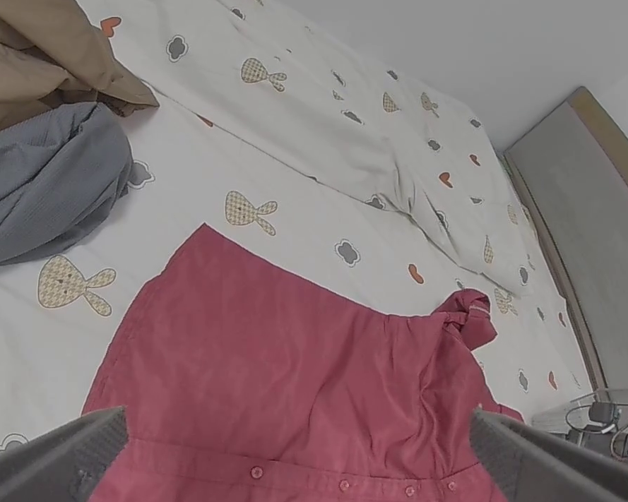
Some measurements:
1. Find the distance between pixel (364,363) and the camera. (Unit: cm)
Around 47 centimeters
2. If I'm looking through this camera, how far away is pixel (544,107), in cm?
Around 120 centimeters
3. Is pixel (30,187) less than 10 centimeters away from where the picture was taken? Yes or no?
No
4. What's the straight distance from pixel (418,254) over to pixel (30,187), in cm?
Around 61 centimeters
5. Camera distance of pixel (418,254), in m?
Around 0.68 meters
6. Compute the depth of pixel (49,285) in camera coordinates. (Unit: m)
Around 0.31 meters
